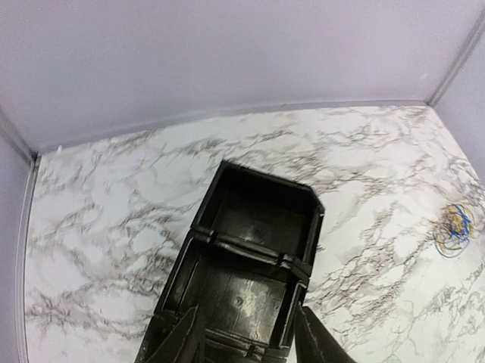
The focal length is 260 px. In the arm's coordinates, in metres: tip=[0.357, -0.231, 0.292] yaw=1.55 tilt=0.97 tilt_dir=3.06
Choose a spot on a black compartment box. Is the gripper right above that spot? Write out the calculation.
Black compartment box: at (267, 215)
Spot straight below the gripper: (235, 322)
Offset right in the image ≈ 0.052 m
Offset up in the image ≈ 0.174 m
Image right, in the arm's axes = (cos(yaw), sin(yaw)) = (cos(1.55), sin(1.55)) = (0.021, 1.000)
Image up, in the arm's axes = (-sin(yaw), cos(yaw)) = (-1.000, 0.021)
Move = offset right × image right + offset up × image up = 0.052 × (0.021, 1.000) + 0.174 × (-1.000, 0.021) = (-0.173, 0.056) m
Goal = tip + move = (0.357, -0.231) + (-0.173, 0.056) = (0.184, -0.175) m
Length of the move = √((-0.173)² + 0.056²) = 0.182 m
Lined up (within 0.02 m)? 0.182 ≥ 0.02, so no
